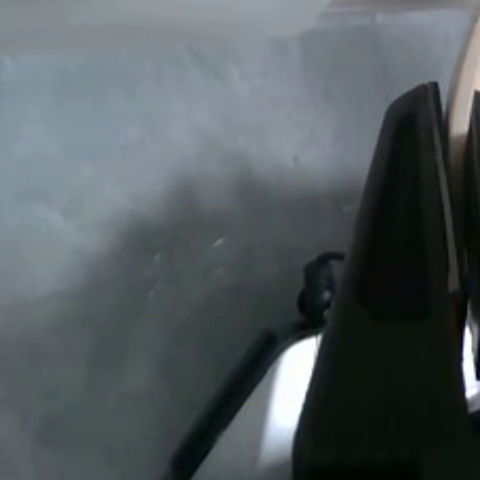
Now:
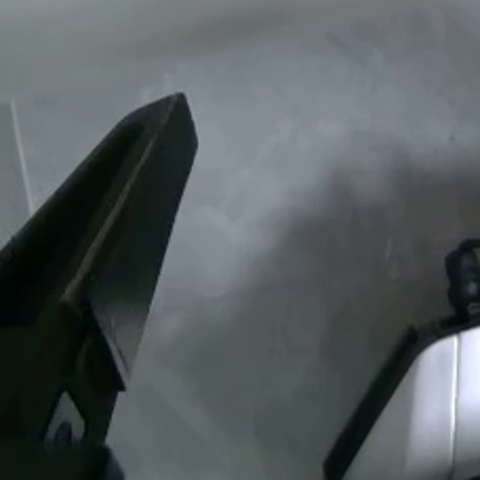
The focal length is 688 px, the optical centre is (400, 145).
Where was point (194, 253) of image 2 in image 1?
[20, 252]
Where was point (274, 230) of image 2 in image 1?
[112, 233]
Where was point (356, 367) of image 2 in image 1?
[183, 373]
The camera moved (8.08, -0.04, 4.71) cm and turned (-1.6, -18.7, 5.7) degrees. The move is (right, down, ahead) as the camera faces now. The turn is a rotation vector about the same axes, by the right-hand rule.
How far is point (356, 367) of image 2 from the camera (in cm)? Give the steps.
Match in image 1: (183, 373)
Lens distortion: small
With the camera's turn undone = (183, 373) rotated by (1.6, 18.7, -5.7) degrees = (436, 351)
Disparity in x = 436 − 356 = 80 px
Pixels from centre = 436 − 400 = 36 px
Depth = (focal length × move right − pixels from centre × move ahead) ÷ disparity = (688 × 8.08 − 36 × 4.71) ÷ 80 = (5559.04 − 169.56) ÷ 80 = 5389.48 ÷ 80 = 67.4 cm
